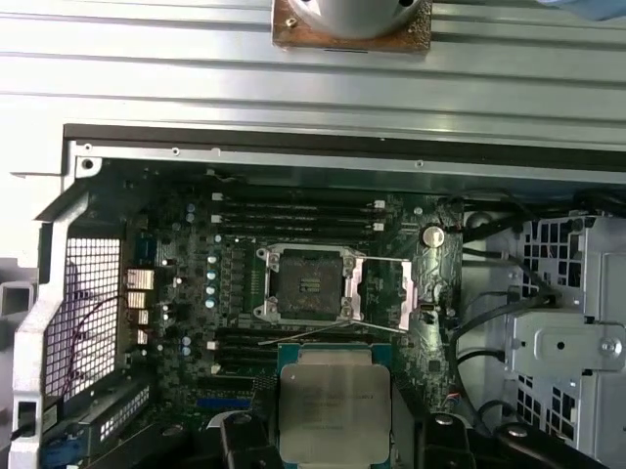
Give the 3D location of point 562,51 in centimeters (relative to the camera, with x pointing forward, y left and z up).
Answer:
(39.1, -25.7, 19.1)

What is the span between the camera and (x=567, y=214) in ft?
1.047

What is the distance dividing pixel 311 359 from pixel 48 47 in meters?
0.431

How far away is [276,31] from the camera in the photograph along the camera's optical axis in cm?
38.2

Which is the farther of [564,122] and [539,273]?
[564,122]

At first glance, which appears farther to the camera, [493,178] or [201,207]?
[201,207]

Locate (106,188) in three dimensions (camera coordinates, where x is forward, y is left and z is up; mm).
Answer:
(248, 132, 32)

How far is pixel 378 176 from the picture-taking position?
0.825 ft

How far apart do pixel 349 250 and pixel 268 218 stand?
0.082 m

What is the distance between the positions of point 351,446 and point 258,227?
0.796ft

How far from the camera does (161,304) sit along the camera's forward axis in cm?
36.1

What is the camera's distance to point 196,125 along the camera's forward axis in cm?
39.0

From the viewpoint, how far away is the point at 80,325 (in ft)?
0.881

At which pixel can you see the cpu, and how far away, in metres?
(335,403), 0.149 metres

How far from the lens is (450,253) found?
14.51 inches

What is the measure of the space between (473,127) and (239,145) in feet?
0.898

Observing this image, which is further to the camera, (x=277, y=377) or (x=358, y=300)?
(x=358, y=300)

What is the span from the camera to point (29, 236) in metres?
0.232
